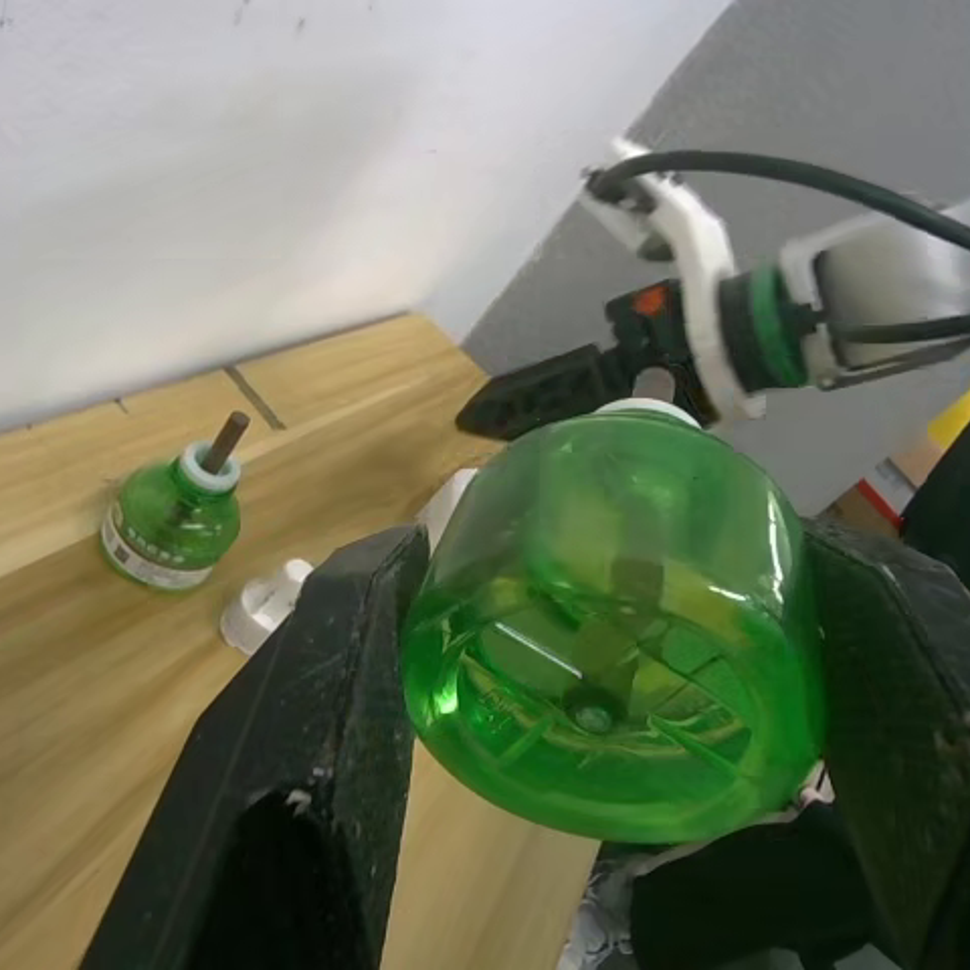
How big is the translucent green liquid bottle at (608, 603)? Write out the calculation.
True size ≈ 5.0 cm
Endpoints: (597, 411), (622, 840)
Size in the image = √((622 − 597)² + (840 − 411)²) = 430 px
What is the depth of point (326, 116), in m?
0.318
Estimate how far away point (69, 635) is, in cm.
26.8
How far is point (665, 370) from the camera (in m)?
0.312
